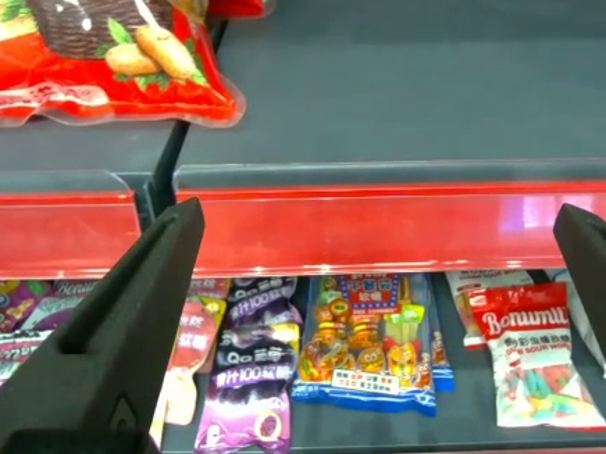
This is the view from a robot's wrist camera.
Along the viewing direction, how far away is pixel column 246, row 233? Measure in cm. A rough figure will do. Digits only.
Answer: 18
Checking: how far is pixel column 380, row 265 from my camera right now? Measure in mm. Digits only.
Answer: 180
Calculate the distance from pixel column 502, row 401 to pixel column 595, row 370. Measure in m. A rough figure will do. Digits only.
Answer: 0.11
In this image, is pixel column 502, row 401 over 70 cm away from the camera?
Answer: No.
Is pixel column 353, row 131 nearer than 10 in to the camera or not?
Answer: Yes.
